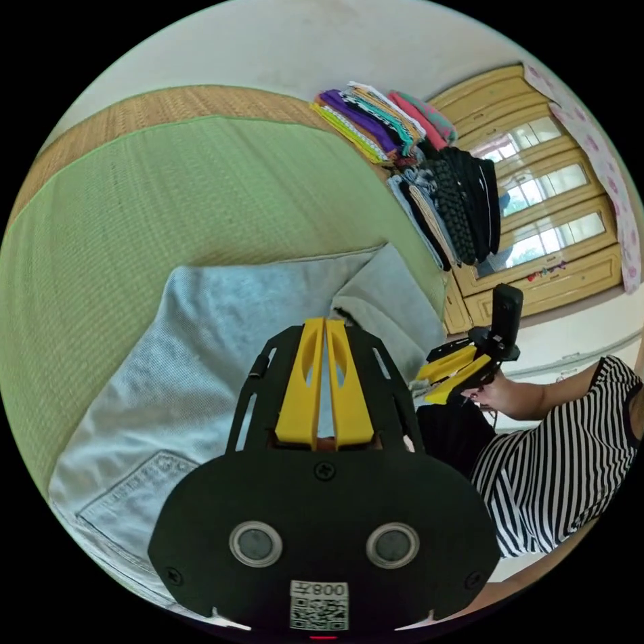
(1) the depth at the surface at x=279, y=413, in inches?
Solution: 2.7 in
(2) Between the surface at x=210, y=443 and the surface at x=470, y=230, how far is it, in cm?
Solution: 84.9 cm
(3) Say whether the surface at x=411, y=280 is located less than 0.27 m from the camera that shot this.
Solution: no
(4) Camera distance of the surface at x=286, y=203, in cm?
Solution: 28.1 cm
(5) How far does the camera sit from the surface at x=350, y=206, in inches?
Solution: 15.2 in
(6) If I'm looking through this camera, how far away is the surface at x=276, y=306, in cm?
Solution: 22.3 cm
